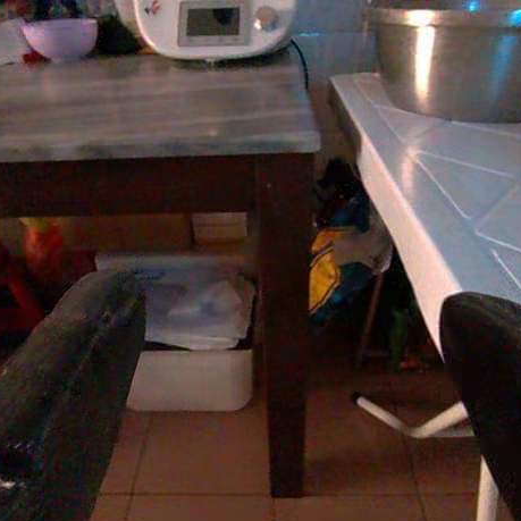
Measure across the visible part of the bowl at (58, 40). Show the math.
Physical span: about 12.1 cm
Endpoints: (29, 42), (96, 39)
Apparent span = sqrt((96 - 29)^2 + (42 - 39)^2) = 67 px
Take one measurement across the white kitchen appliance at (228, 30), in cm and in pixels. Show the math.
Physical span: about 25.1 cm
Endpoints: (140, 30), (290, 30)
Apparent span = 290 - 140 = 150 px
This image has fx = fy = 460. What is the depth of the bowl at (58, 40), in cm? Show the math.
Depth = focal length * physical span / apparent span = 460 * 12.1 / 67 = 83.1 cm
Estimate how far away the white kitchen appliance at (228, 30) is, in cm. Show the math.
Depth = focal length * physical span / apparent span = 460 * 25.1 / 150 = 77.0 cm
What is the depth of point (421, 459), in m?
0.94
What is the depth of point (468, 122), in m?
0.48
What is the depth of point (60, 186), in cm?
50.1
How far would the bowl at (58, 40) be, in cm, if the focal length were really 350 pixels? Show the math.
Depth = focal length * physical span / apparent span = 350 * 12.1 / 67 = 63.2 cm
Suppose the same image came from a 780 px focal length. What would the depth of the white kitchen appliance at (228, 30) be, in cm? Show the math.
Depth = focal length * physical span / apparent span = 780 * 25.1 / 150 = 130.5 cm
